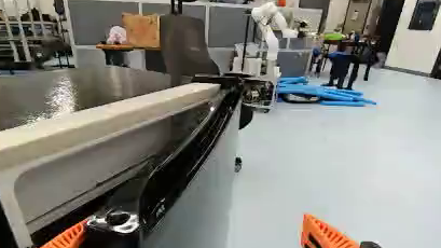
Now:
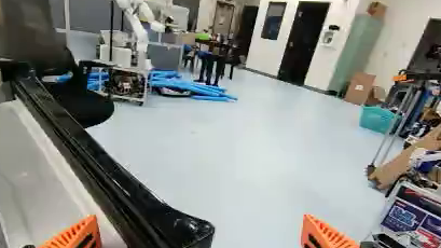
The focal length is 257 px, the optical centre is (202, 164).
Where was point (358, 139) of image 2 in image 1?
out of view
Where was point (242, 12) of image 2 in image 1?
[382, 3]
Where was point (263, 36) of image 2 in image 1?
[412, 27]
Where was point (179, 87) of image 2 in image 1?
[306, 93]
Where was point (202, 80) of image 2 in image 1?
[332, 84]
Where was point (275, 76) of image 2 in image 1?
[428, 73]
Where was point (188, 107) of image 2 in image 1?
[317, 113]
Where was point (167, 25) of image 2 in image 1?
[300, 30]
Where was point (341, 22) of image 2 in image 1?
out of view
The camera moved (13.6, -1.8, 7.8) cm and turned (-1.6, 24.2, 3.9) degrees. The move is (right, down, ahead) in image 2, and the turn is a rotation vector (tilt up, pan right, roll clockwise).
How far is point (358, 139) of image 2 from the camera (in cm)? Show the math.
In image 1: out of view, so can't triangulate
Depth ≈ 355.6 cm
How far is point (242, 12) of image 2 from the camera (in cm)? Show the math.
In image 1: (382, 3)
Lens distortion: small
Corrected for the turn = (382, 3) rotated by (1.6, -24.2, -3.9) degrees = (243, 13)
Disparity in x = 243 − 242 = 1 px, too small to triangulate
Depth ≈ 917.5 cm
